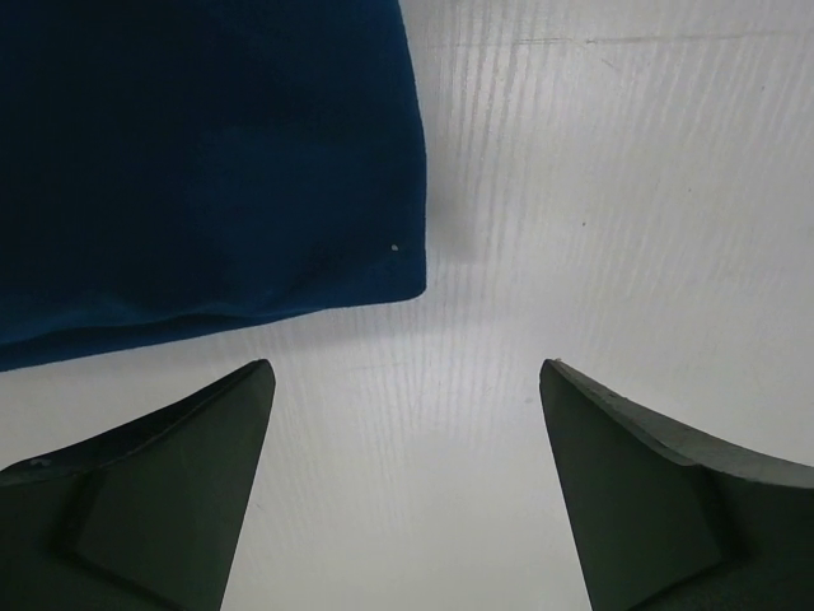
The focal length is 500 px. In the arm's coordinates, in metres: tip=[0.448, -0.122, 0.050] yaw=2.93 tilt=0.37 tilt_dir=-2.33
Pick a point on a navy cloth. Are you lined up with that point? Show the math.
Navy cloth: pixel (213, 166)
Going straight down, the gripper lands at: (381, 323)
Gap right in the image ≈ -0.043 m
Gap up in the image ≈ 0.059 m
Image right, in the arm's axes = (cos(yaw), sin(yaw)) = (cos(2.93), sin(2.93)) = (-0.978, 0.210)
Image up, in the arm's axes = (-sin(yaw), cos(yaw)) = (-0.210, -0.978)
Move = gap right · image right + gap up · image up = -0.043 · (-0.978, 0.210) + 0.059 · (-0.210, -0.978) = (0.030, -0.067) m
New position = tip + move = (0.448, -0.122) + (0.030, -0.067) = (0.478, -0.189) m
Distance to move = √(0.030² + (-0.067)²) = 0.073 m
Lined up (within 0.02 m)? 0.073 ≥ 0.02, so no
